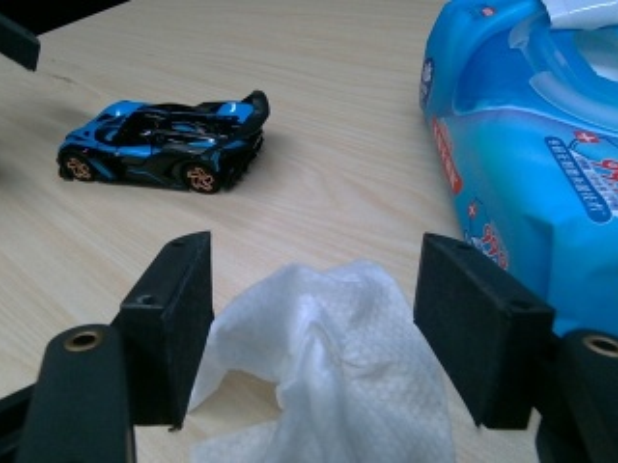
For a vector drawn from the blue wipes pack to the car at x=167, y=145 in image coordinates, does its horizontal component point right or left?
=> left
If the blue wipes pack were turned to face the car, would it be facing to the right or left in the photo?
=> left
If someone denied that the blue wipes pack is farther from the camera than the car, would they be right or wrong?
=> right
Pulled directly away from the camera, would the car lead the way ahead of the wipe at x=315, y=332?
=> yes
